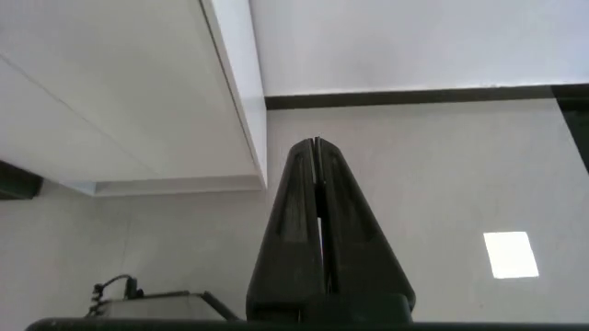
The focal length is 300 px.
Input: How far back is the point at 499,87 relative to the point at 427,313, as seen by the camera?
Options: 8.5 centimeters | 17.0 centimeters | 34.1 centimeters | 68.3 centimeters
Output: 17.0 centimeters
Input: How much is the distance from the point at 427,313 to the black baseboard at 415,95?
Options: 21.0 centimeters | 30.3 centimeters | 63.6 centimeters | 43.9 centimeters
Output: 63.6 centimeters
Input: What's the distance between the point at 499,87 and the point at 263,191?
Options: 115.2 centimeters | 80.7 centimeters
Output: 80.7 centimeters
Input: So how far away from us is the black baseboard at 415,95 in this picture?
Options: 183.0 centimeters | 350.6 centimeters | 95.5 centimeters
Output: 95.5 centimeters
